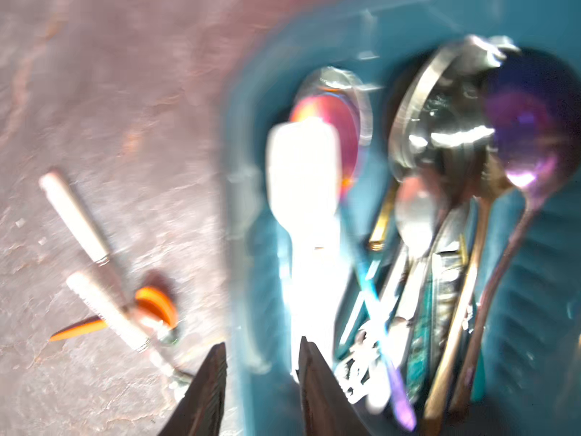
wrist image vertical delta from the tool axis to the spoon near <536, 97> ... 8.4 cm up
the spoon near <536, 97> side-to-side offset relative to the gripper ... 11.0 cm to the right
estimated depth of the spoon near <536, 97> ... 9.8 cm
